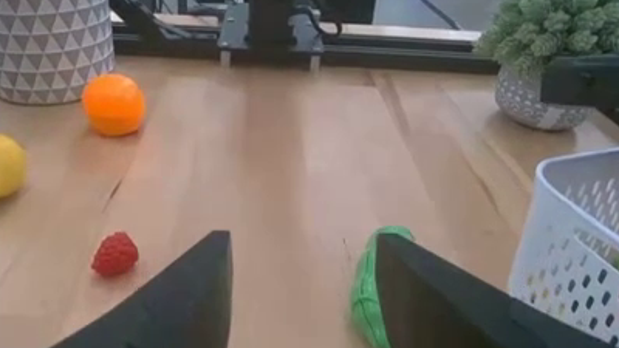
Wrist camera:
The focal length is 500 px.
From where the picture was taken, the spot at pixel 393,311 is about 10 cm away.
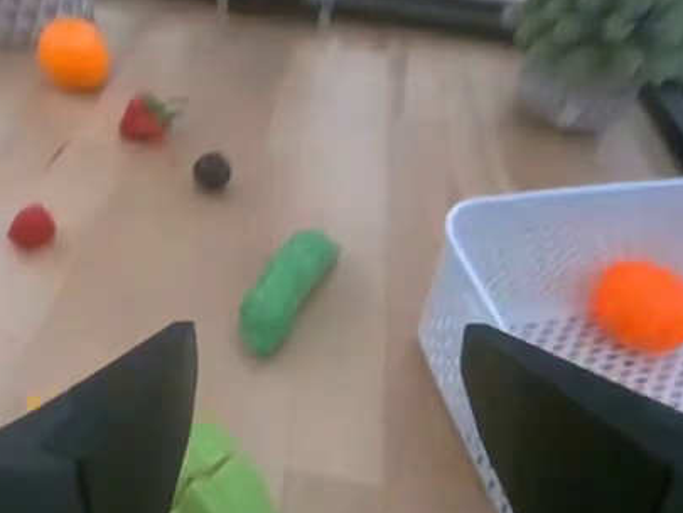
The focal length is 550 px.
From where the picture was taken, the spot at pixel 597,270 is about 34 cm away.
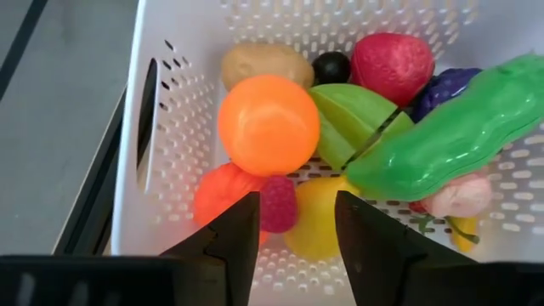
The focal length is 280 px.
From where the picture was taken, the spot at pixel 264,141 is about 12 cm away.
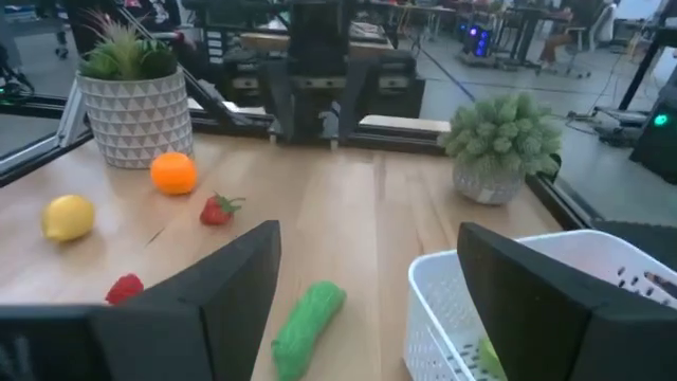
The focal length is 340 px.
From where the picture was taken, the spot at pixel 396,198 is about 47 cm away.
